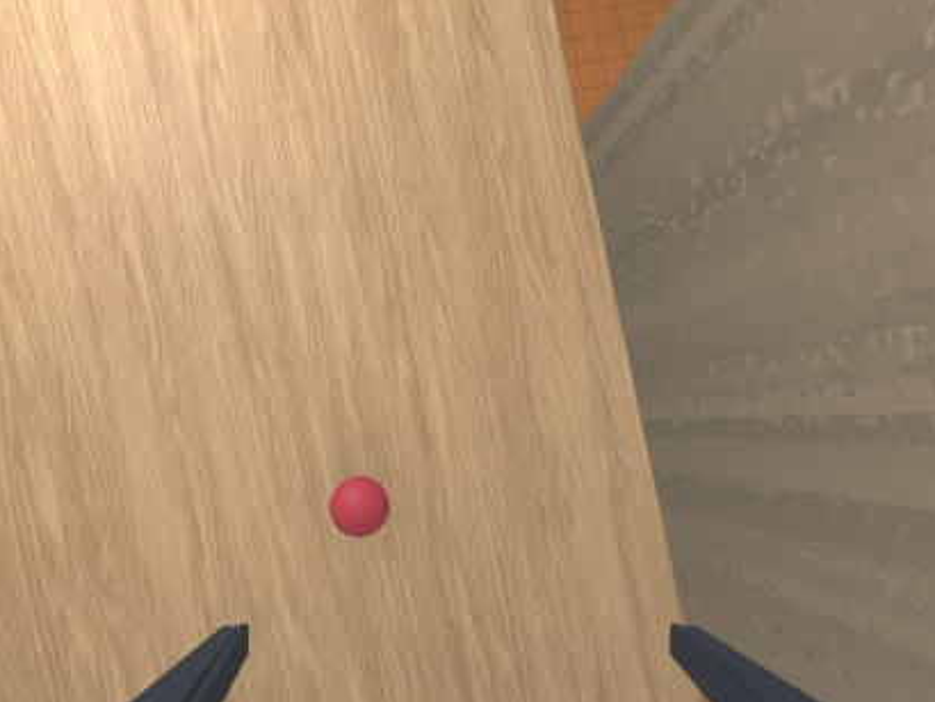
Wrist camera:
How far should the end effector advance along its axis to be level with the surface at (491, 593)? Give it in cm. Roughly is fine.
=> It's 29 centimeters.
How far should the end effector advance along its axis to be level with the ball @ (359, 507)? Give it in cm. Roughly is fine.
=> It's 25 centimeters.
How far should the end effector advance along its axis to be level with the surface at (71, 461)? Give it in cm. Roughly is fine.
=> It's 28 centimeters.
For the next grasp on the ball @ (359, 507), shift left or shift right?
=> The answer is left.
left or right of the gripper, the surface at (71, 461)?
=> It's left for the surface at (71, 461).
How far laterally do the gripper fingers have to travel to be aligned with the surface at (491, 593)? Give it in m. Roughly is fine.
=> 0.04 meters to the right, roughly.
